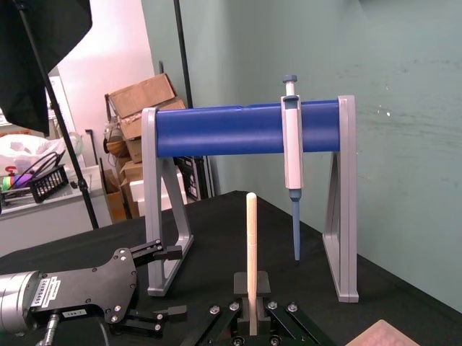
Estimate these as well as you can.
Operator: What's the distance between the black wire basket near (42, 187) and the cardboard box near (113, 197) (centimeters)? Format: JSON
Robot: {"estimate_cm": 99.3}
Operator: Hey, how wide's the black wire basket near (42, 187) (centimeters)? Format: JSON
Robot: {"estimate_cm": 8.9}
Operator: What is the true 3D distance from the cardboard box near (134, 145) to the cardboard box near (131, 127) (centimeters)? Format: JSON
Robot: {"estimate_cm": 12.1}
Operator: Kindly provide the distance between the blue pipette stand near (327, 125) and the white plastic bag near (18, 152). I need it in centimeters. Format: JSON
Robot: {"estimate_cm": 127.6}
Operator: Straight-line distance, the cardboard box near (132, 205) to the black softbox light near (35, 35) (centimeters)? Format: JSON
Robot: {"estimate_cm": 127.1}
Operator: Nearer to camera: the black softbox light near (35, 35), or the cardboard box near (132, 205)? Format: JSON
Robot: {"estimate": "black softbox light"}
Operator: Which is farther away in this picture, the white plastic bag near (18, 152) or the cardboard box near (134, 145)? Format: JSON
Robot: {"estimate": "cardboard box"}
